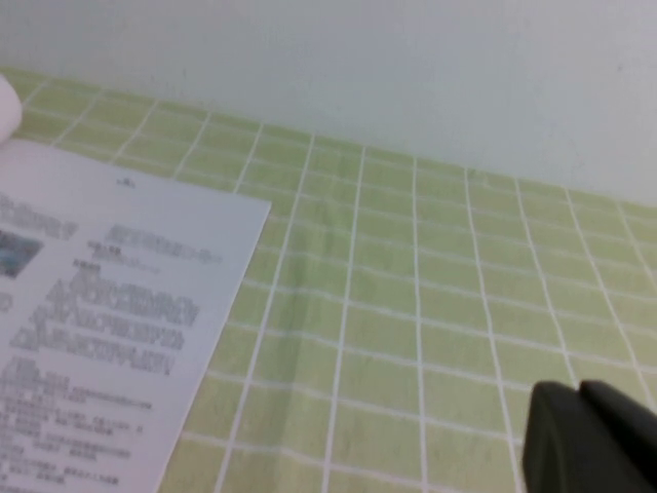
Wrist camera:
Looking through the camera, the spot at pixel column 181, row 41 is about 55cm away.
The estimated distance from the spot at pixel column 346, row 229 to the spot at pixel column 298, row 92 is 17cm.
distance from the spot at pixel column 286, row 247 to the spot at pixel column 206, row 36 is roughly 23cm
